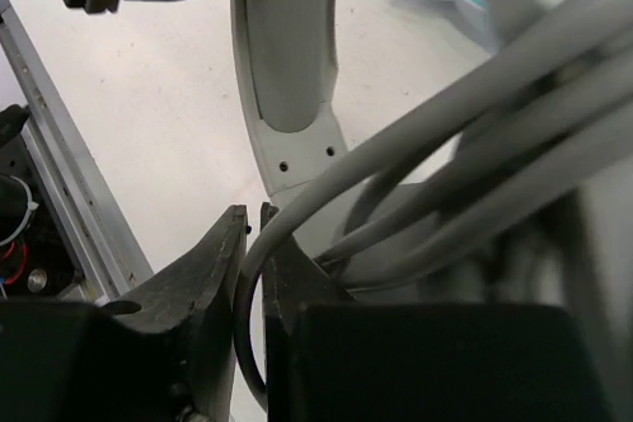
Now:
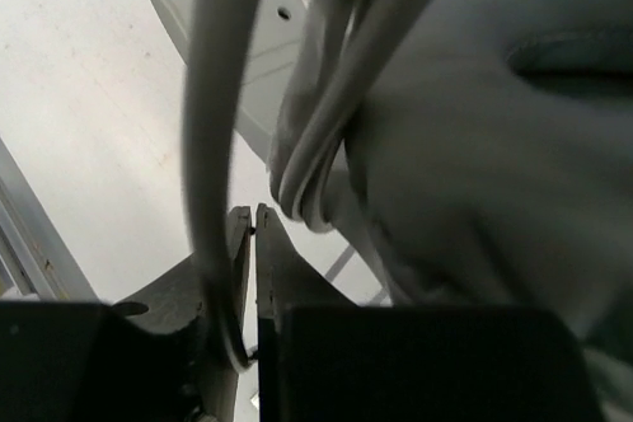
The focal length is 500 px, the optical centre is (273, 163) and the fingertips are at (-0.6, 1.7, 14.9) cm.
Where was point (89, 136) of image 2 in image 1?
[170, 165]
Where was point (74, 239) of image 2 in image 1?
[154, 255]
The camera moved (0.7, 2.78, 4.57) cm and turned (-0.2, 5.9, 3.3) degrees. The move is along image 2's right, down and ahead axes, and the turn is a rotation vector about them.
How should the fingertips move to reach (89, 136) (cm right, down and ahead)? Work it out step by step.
Match in image 1: (170, 165)
Lens distortion: small
With the camera's turn undone = (170, 165) rotated by (0.2, -5.9, -3.3) degrees = (115, 171)
Parallax in y = 171 - 136 = 35 px
Pixels from centre = 171 - 163 = 8 px
Depth = (focal length * move down - pixels from centre * move ahead) / parallax = (500 * 2.78 - 8 * 4.57) / 35 = (1390 - 36.56) / 35 = 1353.44 / 35 = 38.7 cm
Right of the camera = (x - centre x) * depth / focal length = (89 - 273) * 38.7 / 500 = -14.2 cm
Down from the camera = (y - centre y) * depth / focal length = (136 - 163) * 38.7 / 500 = -2.1 cm
From the fingertips = (right, down, depth) - fingertips = (-14.2, -2.1, 38.7) - (-0.6, 1.7, 14.9) = (-13.6, -3.8, 23.8) cm
Is that point where the fingertips would close? no
